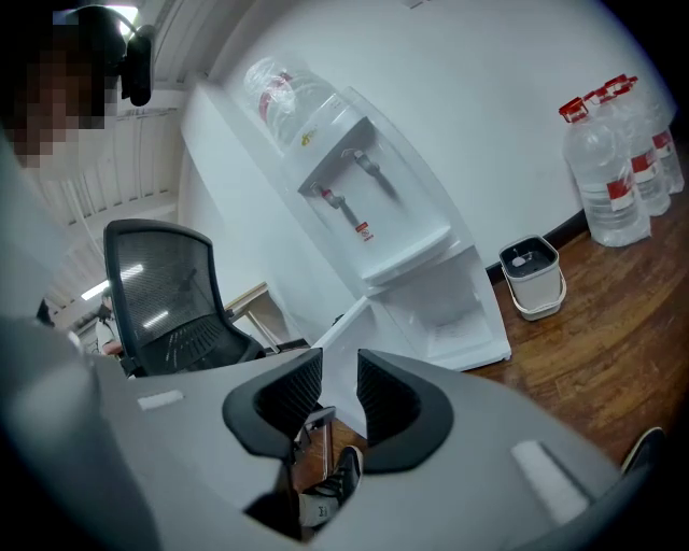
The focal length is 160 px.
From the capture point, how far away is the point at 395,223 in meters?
0.350

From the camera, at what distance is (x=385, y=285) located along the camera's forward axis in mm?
390

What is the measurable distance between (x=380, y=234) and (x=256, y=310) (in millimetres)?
1874

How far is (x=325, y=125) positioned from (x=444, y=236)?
0.345 metres

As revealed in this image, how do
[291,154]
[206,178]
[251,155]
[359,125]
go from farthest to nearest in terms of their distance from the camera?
1. [206,178]
2. [251,155]
3. [291,154]
4. [359,125]

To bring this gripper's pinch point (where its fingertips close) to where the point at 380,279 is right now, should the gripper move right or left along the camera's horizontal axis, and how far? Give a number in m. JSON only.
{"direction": "right", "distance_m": 0.094}

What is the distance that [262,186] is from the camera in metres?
0.688

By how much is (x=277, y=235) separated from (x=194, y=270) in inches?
15.89

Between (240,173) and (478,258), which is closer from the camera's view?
(478,258)

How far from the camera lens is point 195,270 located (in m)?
0.498

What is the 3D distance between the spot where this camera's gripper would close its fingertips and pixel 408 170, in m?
0.339

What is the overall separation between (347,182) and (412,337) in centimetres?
49.4

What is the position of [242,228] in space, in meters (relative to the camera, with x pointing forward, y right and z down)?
(0.875, -0.612, -0.258)

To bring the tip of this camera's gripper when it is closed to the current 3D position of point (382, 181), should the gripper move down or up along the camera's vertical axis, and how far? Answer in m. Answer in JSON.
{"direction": "up", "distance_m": 0.251}

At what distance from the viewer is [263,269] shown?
3.047 feet

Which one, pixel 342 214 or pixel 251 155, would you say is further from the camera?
pixel 251 155

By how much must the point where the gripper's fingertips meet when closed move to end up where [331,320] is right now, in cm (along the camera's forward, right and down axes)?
(72.2, -6.0, 20.4)

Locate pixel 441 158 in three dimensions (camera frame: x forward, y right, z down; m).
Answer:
(0.497, 0.380, -0.437)

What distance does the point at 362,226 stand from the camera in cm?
38.8

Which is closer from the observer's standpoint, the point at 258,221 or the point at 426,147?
the point at 426,147

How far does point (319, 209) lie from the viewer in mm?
405

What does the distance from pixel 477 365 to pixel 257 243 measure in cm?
110.3

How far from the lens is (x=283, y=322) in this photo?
158.6cm

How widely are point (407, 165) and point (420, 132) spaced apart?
43.5cm

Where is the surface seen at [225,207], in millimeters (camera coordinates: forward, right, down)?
(884, -774, -420)

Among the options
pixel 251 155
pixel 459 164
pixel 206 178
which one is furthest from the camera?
pixel 206 178

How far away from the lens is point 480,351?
0.367 meters
